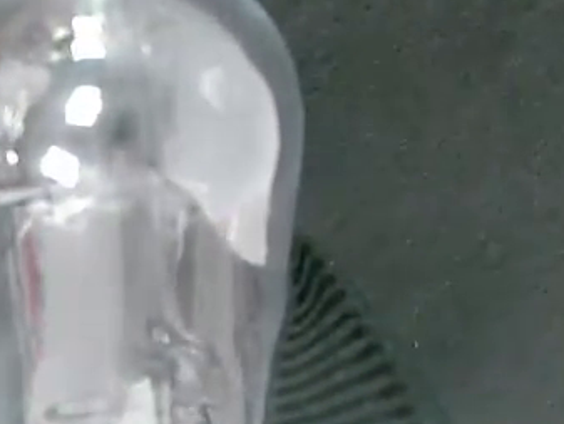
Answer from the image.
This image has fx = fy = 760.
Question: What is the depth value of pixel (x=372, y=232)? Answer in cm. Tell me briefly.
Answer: From the viewpoint of this photo, pixel (x=372, y=232) is 20.7cm away.

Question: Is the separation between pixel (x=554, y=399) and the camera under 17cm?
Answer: No

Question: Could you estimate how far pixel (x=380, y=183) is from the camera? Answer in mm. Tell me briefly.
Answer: Looking through the camera, pixel (x=380, y=183) is about 203mm away.

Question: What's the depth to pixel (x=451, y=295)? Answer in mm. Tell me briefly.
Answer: The camera is separated from pixel (x=451, y=295) by 222mm.

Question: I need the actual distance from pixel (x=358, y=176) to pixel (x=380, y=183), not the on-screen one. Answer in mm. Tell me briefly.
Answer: Pixel (x=380, y=183) lies at a distance from pixel (x=358, y=176) of about 6mm.

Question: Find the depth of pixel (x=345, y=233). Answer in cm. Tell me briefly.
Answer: From where the picture was taken, pixel (x=345, y=233) is about 20.7cm away.

